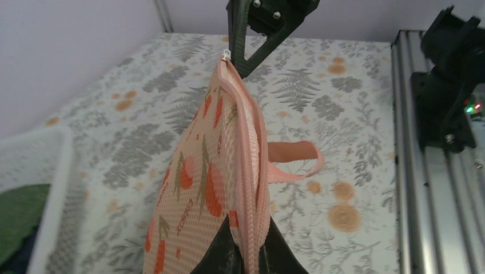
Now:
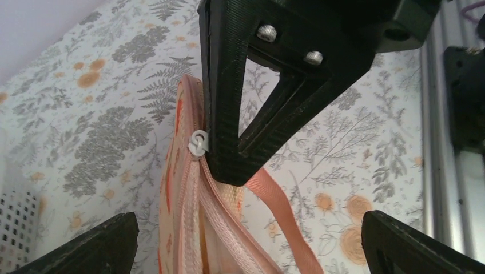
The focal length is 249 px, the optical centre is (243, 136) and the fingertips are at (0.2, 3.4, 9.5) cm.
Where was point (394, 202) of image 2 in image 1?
[372, 185]
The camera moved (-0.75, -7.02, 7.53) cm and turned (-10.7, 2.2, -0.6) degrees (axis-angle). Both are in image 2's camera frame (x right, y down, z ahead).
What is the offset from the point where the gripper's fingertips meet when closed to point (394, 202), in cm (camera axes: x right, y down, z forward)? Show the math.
In image 1: (372, 185)
Lens distortion: small
With the camera's turn undone = (372, 185) rotated by (10.7, -2.2, 0.6) degrees = (358, 139)
Disparity in y = 139 - 202 = -63 px
Pixels from centre = 139 - 136 = 3 px
Depth = (focal length · move down - pixels from centre · move ahead) / disparity = (249 · (-7.02) - 3 · 7.53) / (-63) = (-1747.98 - 22.59) / (-63) = -1770.57 / (-63) = 28.1 cm
Right of the camera ≈ 17.3 cm
Down from the camera ≈ 7.6 cm
From the fingertips = (right, down, depth) - fingertips = (17.3, 7.6, 28.1) - (0.2, 3.4, 9.5) = (17.1, 4.2, 18.6) cm
Between the fingers? no
